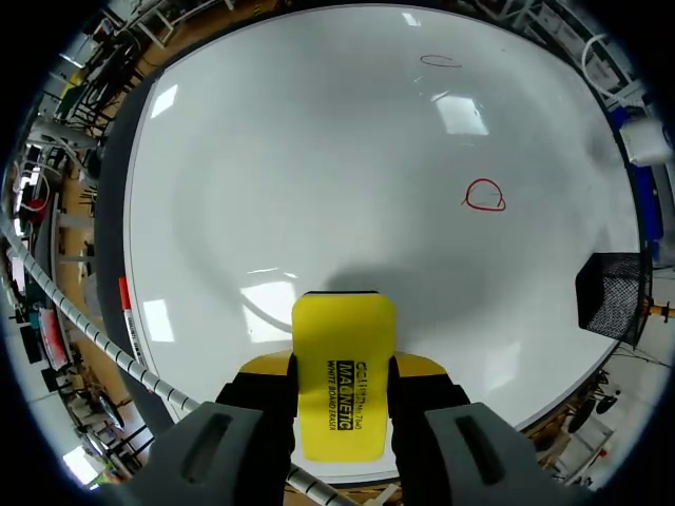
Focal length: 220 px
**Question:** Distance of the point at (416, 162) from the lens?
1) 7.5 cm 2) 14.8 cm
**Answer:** 2) 14.8 cm

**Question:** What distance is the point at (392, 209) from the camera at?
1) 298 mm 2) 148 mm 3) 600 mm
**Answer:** 2) 148 mm

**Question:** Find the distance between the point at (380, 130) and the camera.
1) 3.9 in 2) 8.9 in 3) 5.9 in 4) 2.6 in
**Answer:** 3) 5.9 in

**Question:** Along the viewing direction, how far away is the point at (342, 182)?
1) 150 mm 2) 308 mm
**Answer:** 1) 150 mm

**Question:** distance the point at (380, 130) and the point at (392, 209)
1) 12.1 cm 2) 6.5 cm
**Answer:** 2) 6.5 cm

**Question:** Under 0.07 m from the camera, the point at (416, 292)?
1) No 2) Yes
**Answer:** 1) No

